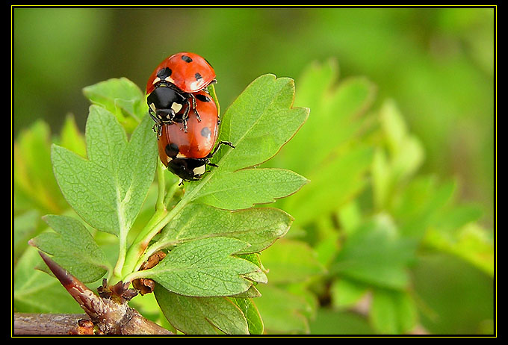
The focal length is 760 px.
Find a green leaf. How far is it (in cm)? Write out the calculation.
Position in the image: (253, 148)
Edge pixels: (225, 207), (285, 78)
Apparent size = sqrt((285 - 225)^2 + (207 - 78)^2) = 142 px
Actual size: about 1.2 cm
Distance = focal length * actual size / apparent size = 760 * 1.2 / 142 = 6.4 cm
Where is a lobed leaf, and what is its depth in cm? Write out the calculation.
Position in the image: (228, 226)
Edge pixels: (162, 231), (290, 223)
Apparent size = sqrt((290 - 162)^2 + (231 - 223)^2) = 128 px
Actual size: about 1.0 cm
Distance = focal length * actual size / apparent size = 760 * 1.0 / 128 = 5.9 cm
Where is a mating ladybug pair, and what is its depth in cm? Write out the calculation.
Position in the image: (184, 113)
Edge pixels: (178, 54), (191, 179)
Apparent size = sqrt((191 - 178)^2 + (179 - 54)^2) = 126 px
Actual size: about 1.1 cm
Distance = focal length * actual size / apparent size = 760 * 1.1 / 126 = 6.6 cm
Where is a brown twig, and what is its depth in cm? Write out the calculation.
Position in the image: (95, 310)
Edge pixels: (16, 314), (169, 332)
Apparent size = sqrt((169 - 16)^2 + (332 - 314)^2) = 154 px
Actual size: about 1.2 cm
Distance = focal length * actual size / apparent size = 760 * 1.2 / 154 = 5.9 cm
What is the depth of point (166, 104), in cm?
7.2
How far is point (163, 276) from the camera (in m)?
0.060
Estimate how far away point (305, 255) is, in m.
0.079
